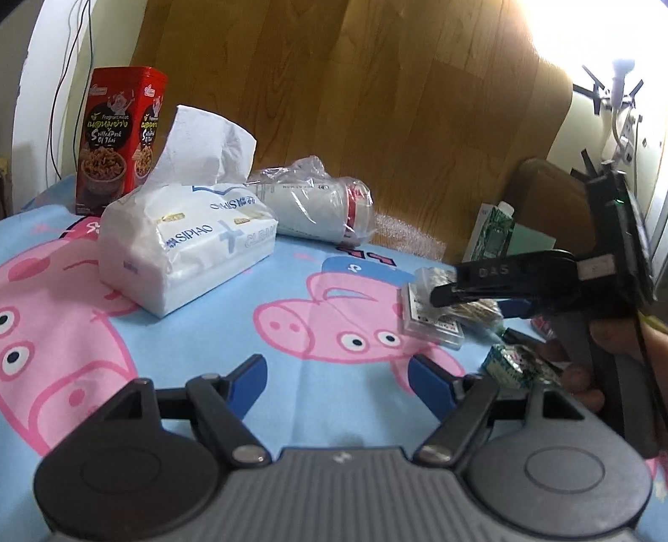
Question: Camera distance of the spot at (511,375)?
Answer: Around 19.7 centimetres.

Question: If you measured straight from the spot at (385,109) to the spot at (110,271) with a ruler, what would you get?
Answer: Around 41.8 centimetres.

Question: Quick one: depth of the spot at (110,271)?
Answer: Around 18.8 centimetres.

